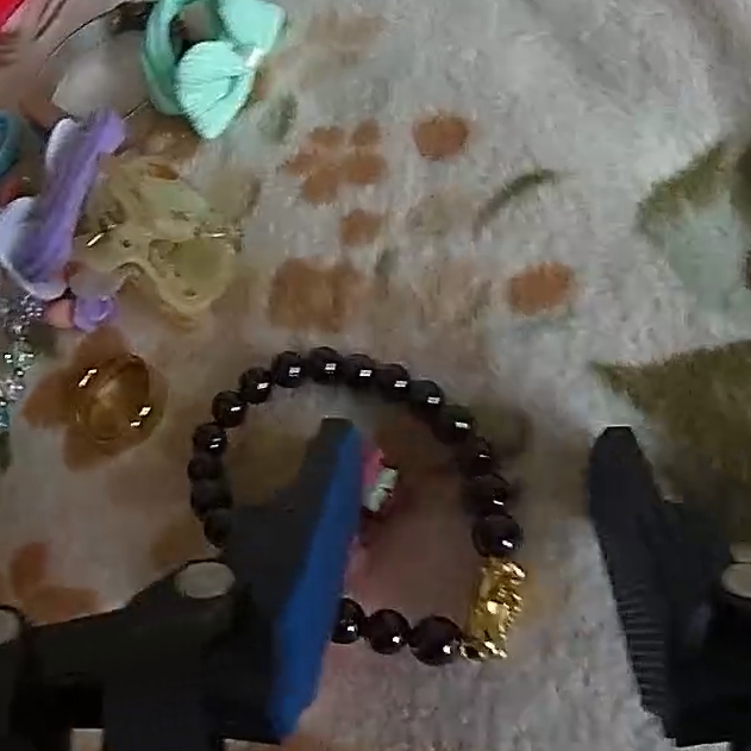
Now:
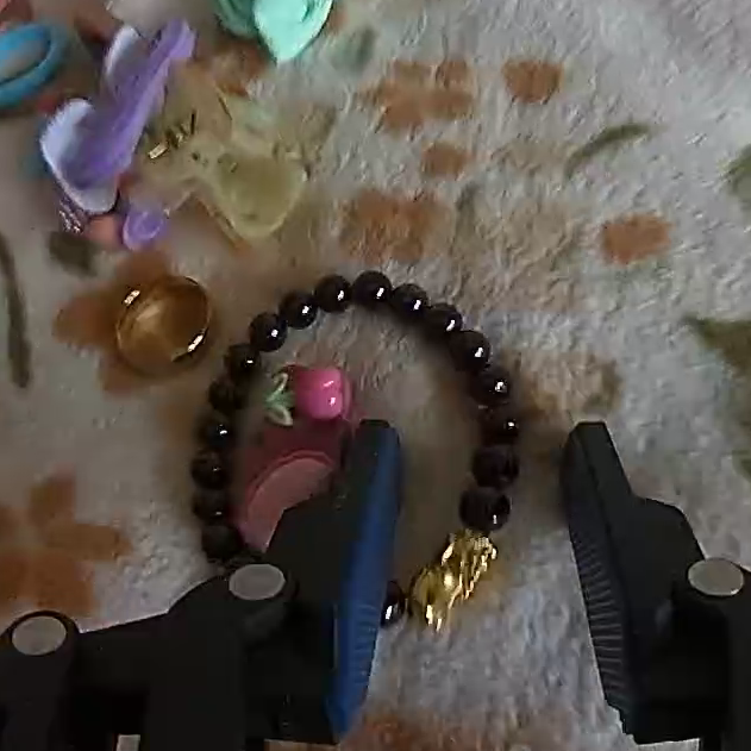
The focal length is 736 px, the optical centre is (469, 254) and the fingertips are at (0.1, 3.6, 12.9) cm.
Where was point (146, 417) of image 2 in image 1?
[105, 487]
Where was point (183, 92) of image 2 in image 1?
[108, 183]
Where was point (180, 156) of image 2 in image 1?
[112, 244]
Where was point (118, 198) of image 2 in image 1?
[67, 285]
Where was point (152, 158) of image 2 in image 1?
[90, 247]
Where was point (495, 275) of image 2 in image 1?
[409, 338]
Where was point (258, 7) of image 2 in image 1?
[180, 90]
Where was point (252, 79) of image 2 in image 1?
[186, 158]
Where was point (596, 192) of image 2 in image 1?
[504, 245]
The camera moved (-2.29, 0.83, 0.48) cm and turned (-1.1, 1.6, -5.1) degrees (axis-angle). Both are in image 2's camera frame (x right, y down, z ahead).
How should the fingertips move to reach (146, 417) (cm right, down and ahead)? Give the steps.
In image 1: (105, 487)
Lens distortion: too large to triangulate
Depth by eye ≈ 13.5 cm
Right of the camera ≈ -6.5 cm
Down from the camera ≈ 3.3 cm
Offset = (right, down, depth) − fingertips = (-6.5, 3.3, 13.5) − (0.1, 3.6, 12.9) = (-6.6, -0.3, 0.6) cm
Between the fingers? no
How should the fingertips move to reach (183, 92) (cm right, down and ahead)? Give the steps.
In image 1: (108, 183)
Lens distortion: too large to triangulate
Depth by eye ≈ 14.4 cm
Right of the camera ≈ -6.0 cm
Down from the camera ≈ -3.4 cm
Offset = (right, down, depth) − fingertips = (-6.0, -3.4, 14.4) − (0.1, 3.6, 12.9) = (-6.1, -7.0, 1.5) cm
Between the fingers? no
